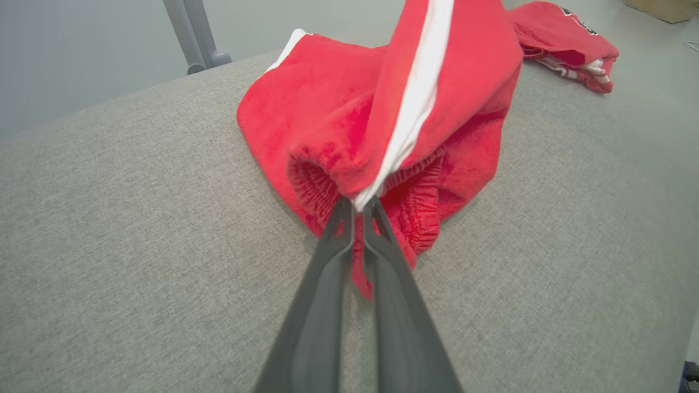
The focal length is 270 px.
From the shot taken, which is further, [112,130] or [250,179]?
[112,130]

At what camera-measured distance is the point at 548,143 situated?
0.797 feet

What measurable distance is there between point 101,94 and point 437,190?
62.7 cm

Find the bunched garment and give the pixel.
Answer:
(339, 119)

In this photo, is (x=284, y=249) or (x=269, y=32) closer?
(x=284, y=249)

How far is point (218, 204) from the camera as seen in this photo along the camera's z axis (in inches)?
6.85

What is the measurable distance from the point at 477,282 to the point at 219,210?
0.166 metres

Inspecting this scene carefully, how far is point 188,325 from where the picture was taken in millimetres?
130

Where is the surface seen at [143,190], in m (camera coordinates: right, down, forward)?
(-0.140, 0.002, 0.178)

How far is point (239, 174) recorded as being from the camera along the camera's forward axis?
0.191 metres

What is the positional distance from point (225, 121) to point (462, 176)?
0.639ft

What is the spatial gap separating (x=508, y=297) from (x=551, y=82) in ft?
0.985

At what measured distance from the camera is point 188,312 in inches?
5.25

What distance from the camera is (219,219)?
0.168 m

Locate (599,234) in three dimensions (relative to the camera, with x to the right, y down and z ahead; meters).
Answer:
(0.187, 0.035, 0.192)

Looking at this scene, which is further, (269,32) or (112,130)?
(269,32)

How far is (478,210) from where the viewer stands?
0.615ft

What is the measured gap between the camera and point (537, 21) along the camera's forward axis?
0.366m
